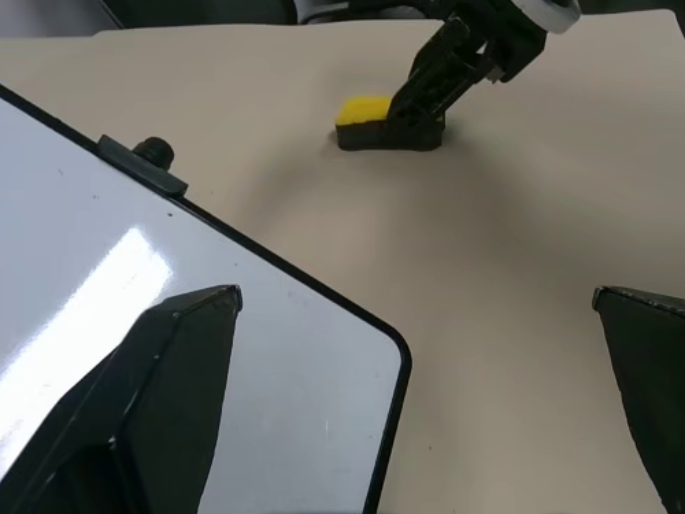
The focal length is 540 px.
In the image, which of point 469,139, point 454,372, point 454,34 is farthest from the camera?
point 469,139

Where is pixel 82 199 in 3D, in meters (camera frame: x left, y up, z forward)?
(0.080, 0.018, 0.171)

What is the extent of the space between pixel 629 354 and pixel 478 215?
0.701 feet

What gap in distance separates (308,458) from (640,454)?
106mm

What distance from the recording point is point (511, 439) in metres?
0.196

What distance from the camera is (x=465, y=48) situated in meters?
0.284

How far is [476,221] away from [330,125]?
142 mm

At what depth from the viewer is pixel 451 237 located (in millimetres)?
287

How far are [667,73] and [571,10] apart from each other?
7.01 inches

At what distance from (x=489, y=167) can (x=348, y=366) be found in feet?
0.608

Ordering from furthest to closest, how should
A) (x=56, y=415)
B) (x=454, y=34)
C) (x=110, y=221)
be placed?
(x=454, y=34), (x=110, y=221), (x=56, y=415)

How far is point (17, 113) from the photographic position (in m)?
0.173

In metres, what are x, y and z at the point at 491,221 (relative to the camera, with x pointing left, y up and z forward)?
(-0.082, 0.020, 0.292)

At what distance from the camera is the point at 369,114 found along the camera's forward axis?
1.145 feet

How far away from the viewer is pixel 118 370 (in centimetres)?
6.7

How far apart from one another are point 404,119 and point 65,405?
29.7 cm

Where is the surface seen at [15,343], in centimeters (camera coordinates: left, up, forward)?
(8.5, -2.3, 14.5)

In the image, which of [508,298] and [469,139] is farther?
[469,139]

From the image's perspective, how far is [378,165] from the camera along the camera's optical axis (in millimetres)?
344

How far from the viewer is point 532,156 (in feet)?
1.074

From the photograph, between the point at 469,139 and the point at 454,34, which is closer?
the point at 454,34

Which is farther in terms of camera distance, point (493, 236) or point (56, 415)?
point (493, 236)

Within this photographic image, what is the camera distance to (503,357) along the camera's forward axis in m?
0.223
